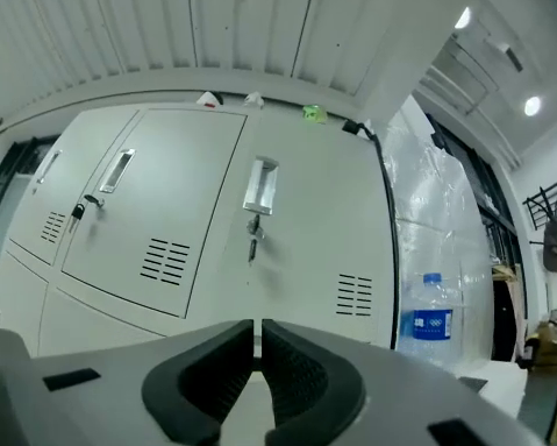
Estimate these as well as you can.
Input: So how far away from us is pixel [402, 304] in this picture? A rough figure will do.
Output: 257 millimeters
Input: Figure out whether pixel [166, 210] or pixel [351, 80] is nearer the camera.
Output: pixel [166, 210]
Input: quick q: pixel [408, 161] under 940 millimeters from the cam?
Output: yep
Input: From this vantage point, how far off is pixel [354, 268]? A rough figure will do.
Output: 262 millimeters
